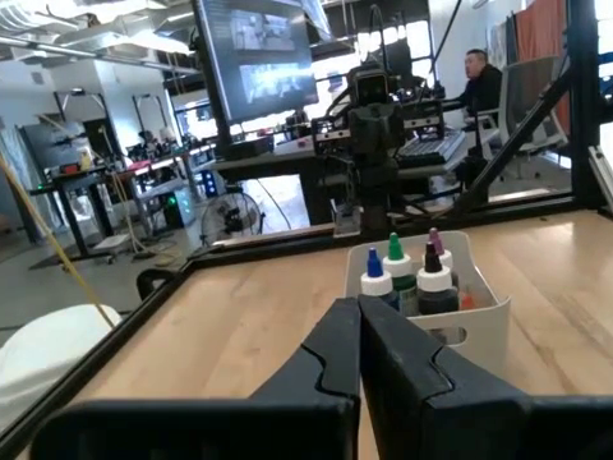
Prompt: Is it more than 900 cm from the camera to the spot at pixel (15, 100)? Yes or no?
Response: No.

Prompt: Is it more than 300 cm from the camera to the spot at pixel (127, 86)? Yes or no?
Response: Yes.

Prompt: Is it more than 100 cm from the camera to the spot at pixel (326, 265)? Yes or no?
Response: No.

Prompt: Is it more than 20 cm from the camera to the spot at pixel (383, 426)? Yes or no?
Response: No.

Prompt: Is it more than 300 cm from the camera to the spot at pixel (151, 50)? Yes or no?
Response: Yes.

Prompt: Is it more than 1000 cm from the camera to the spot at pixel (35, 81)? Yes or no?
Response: No.

